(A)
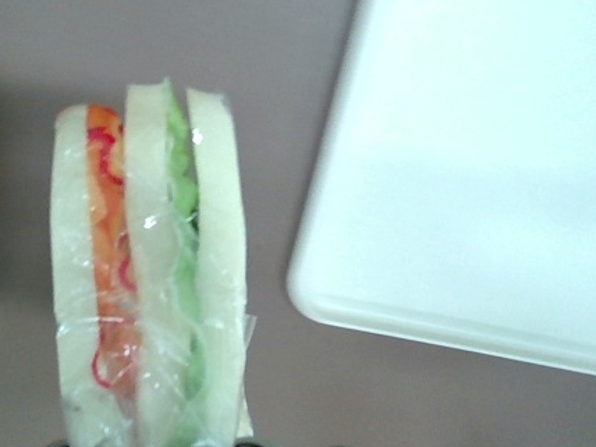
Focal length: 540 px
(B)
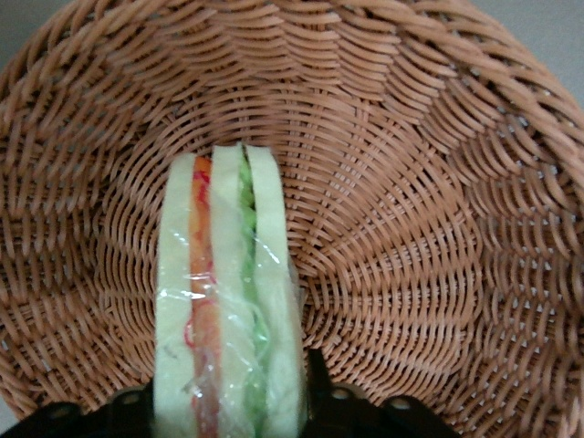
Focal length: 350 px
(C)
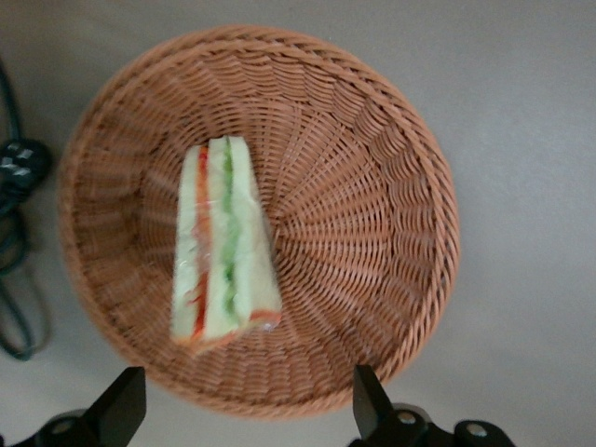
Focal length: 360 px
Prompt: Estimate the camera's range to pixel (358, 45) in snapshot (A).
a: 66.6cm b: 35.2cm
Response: b

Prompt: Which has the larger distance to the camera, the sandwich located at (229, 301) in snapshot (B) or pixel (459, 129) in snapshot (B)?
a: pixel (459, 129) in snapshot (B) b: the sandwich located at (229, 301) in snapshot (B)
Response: a

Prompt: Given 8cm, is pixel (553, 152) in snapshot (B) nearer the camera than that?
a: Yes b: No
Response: b

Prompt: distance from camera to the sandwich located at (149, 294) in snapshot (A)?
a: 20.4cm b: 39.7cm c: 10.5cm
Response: c

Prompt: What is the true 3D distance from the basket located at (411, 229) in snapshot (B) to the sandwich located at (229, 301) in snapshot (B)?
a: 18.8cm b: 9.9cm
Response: b

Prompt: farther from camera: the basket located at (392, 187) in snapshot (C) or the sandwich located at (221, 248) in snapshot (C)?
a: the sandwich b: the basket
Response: b

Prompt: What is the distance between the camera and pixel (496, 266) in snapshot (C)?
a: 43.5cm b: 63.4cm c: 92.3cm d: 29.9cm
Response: d

